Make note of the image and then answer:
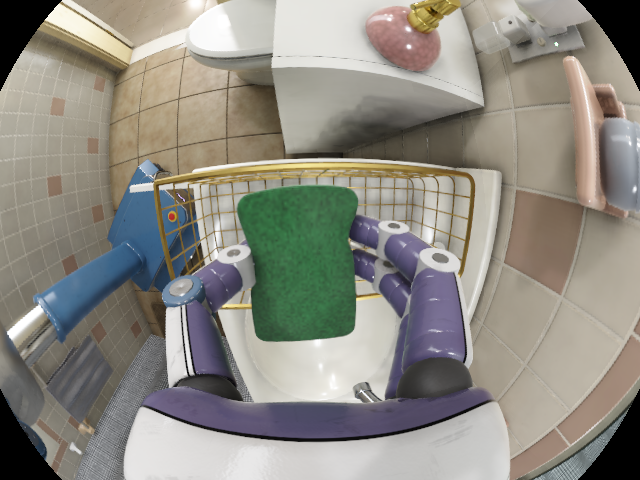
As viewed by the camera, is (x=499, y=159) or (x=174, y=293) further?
(x=499, y=159)

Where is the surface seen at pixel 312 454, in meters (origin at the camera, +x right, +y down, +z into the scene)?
(-0.001, 0.029, 0.018)

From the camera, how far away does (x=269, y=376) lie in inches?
14.48

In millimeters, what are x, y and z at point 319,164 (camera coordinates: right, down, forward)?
(0, -55, 149)

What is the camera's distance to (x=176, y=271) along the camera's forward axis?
914 millimetres

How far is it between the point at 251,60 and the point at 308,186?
797mm

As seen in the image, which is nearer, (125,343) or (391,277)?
(391,277)

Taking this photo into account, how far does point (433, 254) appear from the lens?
2.97 inches

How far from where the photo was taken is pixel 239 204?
99 mm

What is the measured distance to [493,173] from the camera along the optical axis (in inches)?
8.04

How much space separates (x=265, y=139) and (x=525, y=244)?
1098 mm

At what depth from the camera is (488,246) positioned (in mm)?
231

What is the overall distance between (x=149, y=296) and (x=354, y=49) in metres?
1.699

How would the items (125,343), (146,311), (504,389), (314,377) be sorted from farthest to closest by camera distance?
(146,311) → (125,343) → (314,377) → (504,389)

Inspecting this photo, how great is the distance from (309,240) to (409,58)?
0.224 m

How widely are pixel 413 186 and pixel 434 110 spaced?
14.8 centimetres

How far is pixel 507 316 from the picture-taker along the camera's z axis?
20.1 centimetres

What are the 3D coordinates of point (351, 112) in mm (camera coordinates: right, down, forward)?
(57, -232, 336)

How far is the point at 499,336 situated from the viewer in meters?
0.209

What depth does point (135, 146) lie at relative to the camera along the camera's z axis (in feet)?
2.780

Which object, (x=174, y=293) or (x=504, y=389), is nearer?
(x=174, y=293)

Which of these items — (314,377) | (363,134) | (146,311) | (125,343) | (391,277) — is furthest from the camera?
(146,311)

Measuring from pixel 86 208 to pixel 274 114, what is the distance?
1.229 metres
